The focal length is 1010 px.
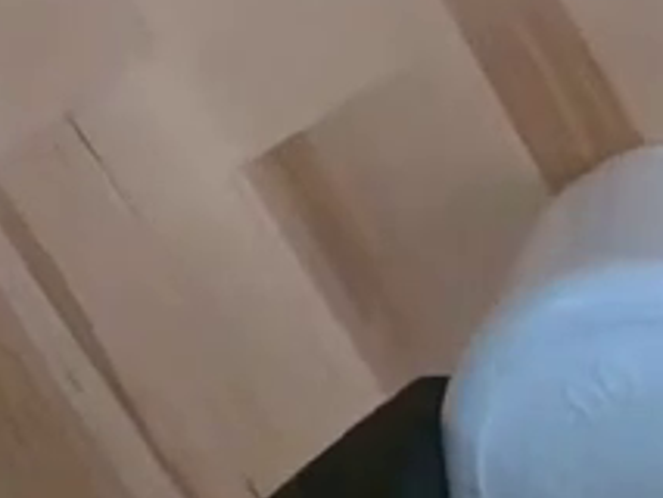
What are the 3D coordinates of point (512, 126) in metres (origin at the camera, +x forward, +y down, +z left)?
(0.152, -0.019, -0.028)

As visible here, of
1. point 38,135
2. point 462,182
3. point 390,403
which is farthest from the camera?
point 38,135

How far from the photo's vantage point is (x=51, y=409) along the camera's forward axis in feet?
0.655

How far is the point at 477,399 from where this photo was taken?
0.283 ft

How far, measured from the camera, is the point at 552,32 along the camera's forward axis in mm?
146

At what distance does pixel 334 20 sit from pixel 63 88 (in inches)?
1.93

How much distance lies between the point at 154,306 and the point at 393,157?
52mm

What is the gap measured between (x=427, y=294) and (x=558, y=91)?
0.040 m

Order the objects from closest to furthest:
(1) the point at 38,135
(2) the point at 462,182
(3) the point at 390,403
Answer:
(3) the point at 390,403 → (2) the point at 462,182 → (1) the point at 38,135

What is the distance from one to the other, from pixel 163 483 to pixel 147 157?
61mm

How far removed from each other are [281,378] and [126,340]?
0.029 meters

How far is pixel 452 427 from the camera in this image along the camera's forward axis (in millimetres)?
88

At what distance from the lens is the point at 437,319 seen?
0.166m

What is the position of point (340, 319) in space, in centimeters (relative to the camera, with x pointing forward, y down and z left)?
(17.3, 1.2, -0.2)

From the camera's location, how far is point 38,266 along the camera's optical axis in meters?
0.191

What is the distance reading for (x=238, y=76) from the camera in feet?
0.547

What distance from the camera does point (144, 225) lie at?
0.181 metres

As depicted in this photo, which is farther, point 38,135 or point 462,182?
point 38,135

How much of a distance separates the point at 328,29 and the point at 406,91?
1.5 cm

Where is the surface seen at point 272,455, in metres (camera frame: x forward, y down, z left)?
(0.185, 0.037, 0.009)

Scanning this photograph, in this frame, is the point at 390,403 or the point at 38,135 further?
the point at 38,135

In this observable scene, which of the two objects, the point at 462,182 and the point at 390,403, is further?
the point at 462,182

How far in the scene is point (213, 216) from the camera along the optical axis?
0.176 metres
